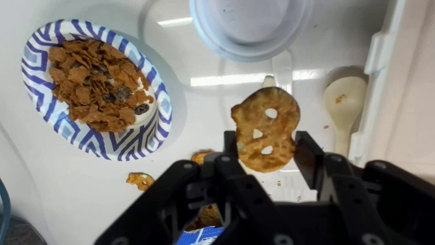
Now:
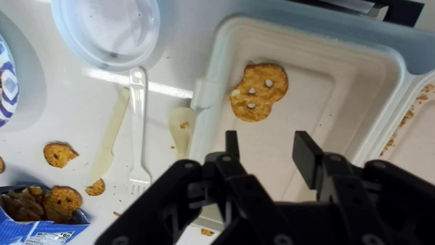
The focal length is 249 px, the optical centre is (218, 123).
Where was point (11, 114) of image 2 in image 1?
[167, 133]
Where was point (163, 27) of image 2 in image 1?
out of view
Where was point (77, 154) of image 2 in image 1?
hidden
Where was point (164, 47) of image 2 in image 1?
[310, 16]
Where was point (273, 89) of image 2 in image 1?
out of view
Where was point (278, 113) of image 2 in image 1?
out of view
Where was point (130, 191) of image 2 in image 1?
[280, 183]
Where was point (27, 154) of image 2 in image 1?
hidden
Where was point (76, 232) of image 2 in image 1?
hidden
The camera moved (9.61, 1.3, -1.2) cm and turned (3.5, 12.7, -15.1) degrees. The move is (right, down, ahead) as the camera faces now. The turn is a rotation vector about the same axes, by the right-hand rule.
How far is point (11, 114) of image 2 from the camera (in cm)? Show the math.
In image 1: (167, 133)
Lens distortion: small
With the camera's turn undone = (167, 133) rotated by (-3.5, -12.7, 15.1) degrees = (103, 127)
Parallax in x = 103 − 11 = 92 px
Pixels from centre = 103 − 218 = -115 px
Depth = (focal length × move right − pixels from centre × move ahead) ÷ parallax = (249 × 9.61 − (-115) × (-1.2)) ÷ 92 = (2392.89 − 138) ÷ 92 = 2254.89 ÷ 92 = 24.5 cm
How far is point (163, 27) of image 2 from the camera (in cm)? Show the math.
In image 1: out of view, so can't triangulate
Depth by eye ≈ 22.1 cm
